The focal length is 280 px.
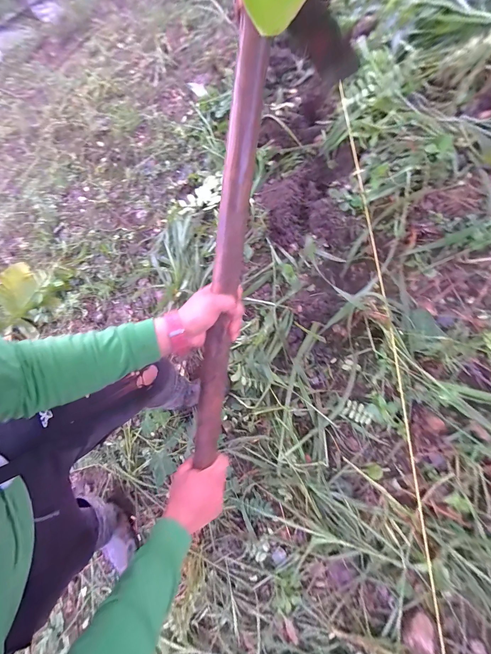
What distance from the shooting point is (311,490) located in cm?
81.8

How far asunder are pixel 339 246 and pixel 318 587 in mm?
988

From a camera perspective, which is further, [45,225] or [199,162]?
[45,225]

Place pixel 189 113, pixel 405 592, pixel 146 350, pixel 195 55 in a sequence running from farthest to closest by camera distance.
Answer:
pixel 195 55
pixel 189 113
pixel 405 592
pixel 146 350

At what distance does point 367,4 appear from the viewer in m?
1.06

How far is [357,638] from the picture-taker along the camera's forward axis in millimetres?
787

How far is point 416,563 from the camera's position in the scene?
745 millimetres

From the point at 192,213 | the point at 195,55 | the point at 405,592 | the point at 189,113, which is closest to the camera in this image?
the point at 405,592

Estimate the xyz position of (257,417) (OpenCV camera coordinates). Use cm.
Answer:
(3.1, 28.2, 93.7)

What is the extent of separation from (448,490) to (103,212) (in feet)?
5.89

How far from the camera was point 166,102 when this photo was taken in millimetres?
1423

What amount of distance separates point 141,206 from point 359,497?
1408 mm

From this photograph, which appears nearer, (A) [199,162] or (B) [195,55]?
(A) [199,162]

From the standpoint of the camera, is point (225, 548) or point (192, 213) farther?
point (192, 213)

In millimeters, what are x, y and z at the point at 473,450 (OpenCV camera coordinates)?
(538, 286, 736)

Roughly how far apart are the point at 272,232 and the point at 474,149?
0.62 meters

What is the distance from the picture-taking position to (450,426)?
78.0cm

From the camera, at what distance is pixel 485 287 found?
797mm

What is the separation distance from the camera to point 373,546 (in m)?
0.80

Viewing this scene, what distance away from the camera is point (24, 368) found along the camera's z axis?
336mm

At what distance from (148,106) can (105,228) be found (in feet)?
2.44

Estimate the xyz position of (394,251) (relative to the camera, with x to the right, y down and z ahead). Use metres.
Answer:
(0.453, -0.242, 0.872)

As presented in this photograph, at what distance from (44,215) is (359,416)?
6.521 feet
